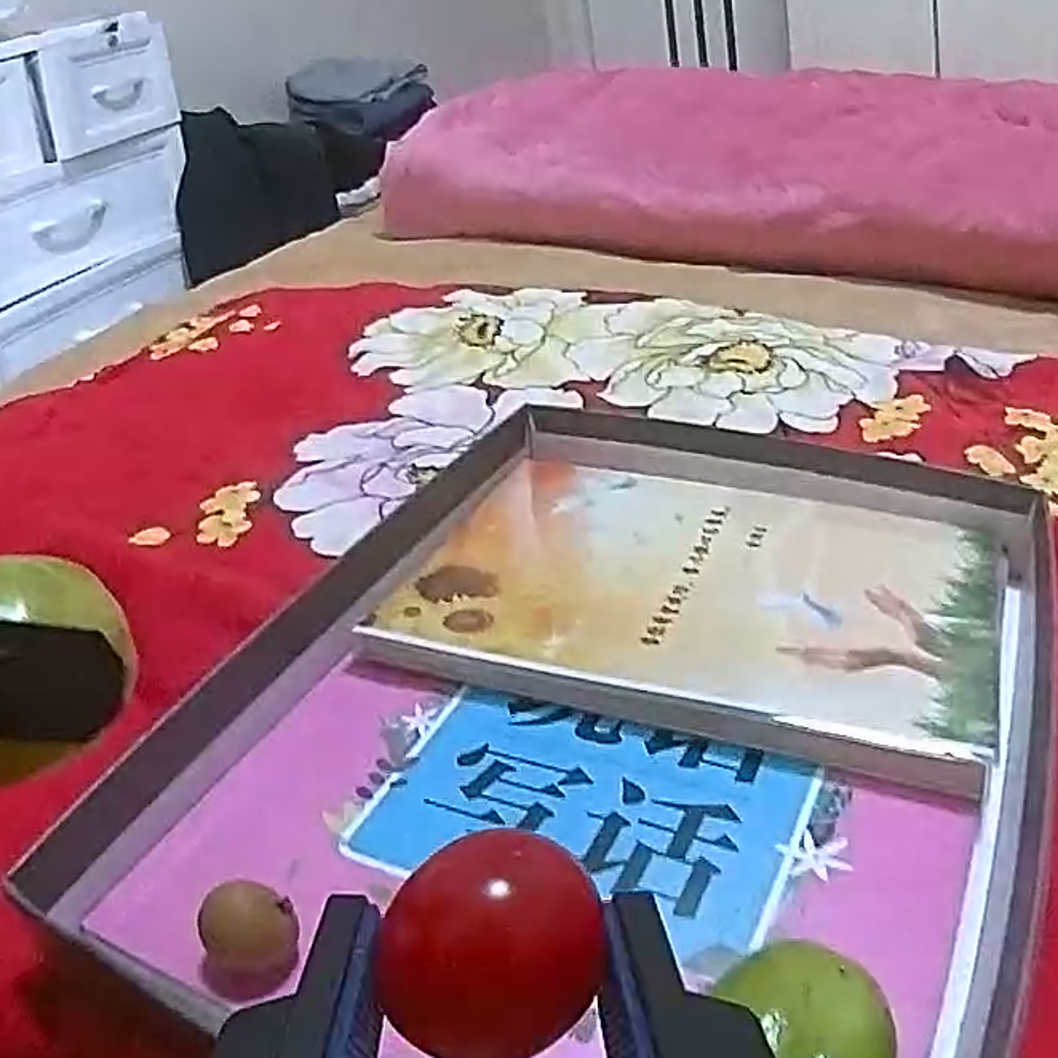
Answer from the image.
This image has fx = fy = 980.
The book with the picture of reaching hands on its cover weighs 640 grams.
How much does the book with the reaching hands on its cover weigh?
The book with the reaching hands on its cover weighs 640 grams.
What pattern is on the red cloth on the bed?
Large pale flowers and small orange ones
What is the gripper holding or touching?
The gripper is holding a shiny, round red object that looks like a tomato.
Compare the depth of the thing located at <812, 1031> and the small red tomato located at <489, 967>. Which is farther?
thing located at <812, 1031>
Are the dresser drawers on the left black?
No, they are white.
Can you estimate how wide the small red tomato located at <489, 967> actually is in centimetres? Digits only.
2.9
